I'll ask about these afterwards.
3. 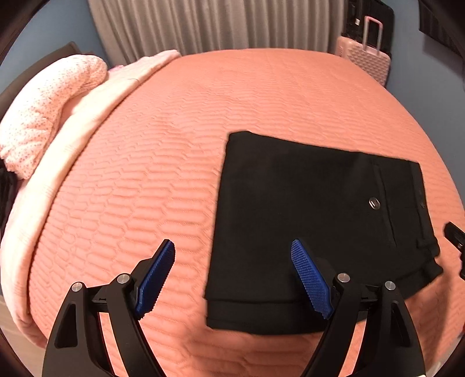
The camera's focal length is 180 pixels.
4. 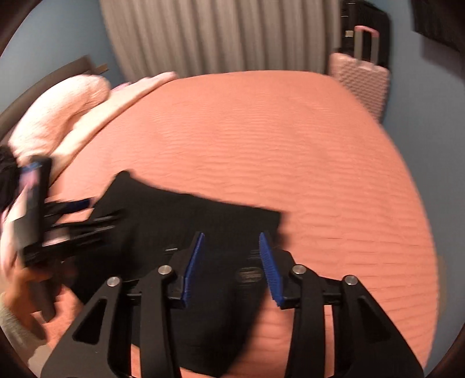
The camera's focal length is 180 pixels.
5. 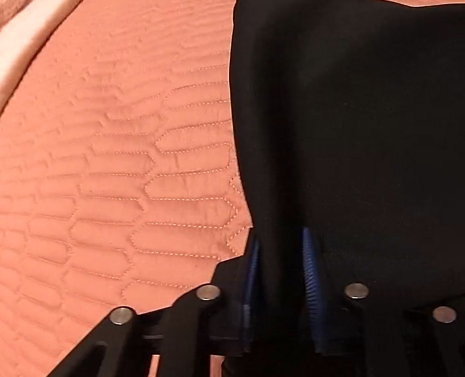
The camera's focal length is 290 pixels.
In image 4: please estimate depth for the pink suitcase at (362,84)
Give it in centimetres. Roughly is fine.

~83 centimeters

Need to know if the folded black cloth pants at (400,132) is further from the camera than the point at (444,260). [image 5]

yes

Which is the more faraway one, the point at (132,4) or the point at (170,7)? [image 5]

the point at (132,4)

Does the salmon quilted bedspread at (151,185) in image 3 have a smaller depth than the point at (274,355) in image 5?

no

